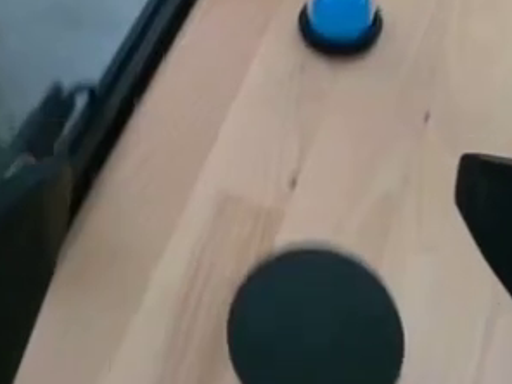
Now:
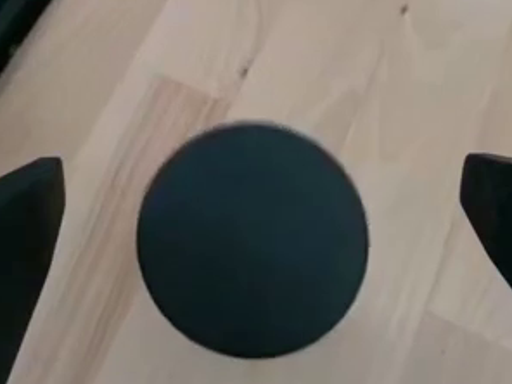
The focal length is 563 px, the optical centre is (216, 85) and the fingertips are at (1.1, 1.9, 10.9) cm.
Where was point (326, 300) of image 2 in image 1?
[372, 381]
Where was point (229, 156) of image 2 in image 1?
[289, 279]
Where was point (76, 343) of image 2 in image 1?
out of view
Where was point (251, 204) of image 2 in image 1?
[309, 315]
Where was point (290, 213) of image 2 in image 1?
[340, 319]
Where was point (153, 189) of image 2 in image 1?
[233, 311]
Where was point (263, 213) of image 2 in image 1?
[319, 321]
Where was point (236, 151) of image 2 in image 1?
[294, 273]
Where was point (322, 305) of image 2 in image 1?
out of view
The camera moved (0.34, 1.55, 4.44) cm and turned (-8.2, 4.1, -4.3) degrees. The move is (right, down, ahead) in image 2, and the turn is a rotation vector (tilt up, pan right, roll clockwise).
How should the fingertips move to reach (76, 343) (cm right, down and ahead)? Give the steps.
Same point in image 1: out of view, so can't triangulate
Depth ~ 19.4 cm
Right of the camera = (x - centre x) * depth / focal length = (76 - 216) * 19.4 / 563 = -4.8 cm
Down from the camera = (y - centre y) * depth / focal length = (343 - 85) * 19.4 / 563 = 8.9 cm
Offset = (right, down, depth) - fingertips = (-4.8, 8.9, 19.4) - (1.1, 1.9, 10.9) = (-5.9, 7.0, 8.5) cm
Is that point where the fingertips would close? no
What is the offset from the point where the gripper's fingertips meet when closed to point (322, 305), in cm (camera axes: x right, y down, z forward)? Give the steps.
Same point in image 1: out of view, so can't triangulate
Depth ~ 10.6 cm
Right of the camera = (x - centre x) * depth / focal length = (322 - 216) * 10.6 / 563 = 2.0 cm
Down from the camera = (y - centre y) * depth / focal length = (305 - 85) * 10.6 / 563 = 4.1 cm
Offset = (right, down, depth) - fingertips = (2.0, 4.1, 10.6) - (1.1, 1.9, 10.9) = (0.9, 2.2, -0.3) cm
Is that point where the fingertips would close? no
